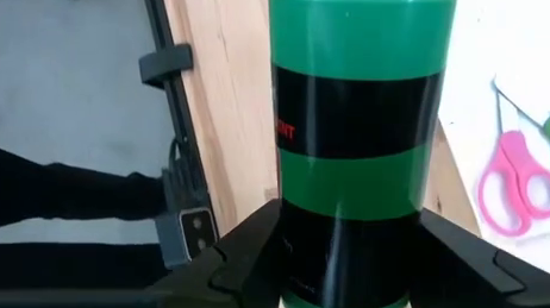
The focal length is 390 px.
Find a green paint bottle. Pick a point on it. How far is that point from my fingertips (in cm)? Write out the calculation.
Where the fingertips would meet: pixel (343, 215), depth ≈ 10.9 cm
Green paint bottle: pixel (362, 14), depth ≈ 5.8 cm
Ahead = object depth − fingertip depth = 5.8 − 10.9 = -5.1 cm
Right of the fingertips ≈ -0.2 cm
Down from the fingertips ≈ -3.9 cm
Straight-line distance = √(ahead² + right² + down²) = √((-5.1)² + (-0.2)² + (-3.9)²) = 6.4 cm
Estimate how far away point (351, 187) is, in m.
0.071
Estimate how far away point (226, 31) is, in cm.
37.0
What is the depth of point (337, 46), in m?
0.061
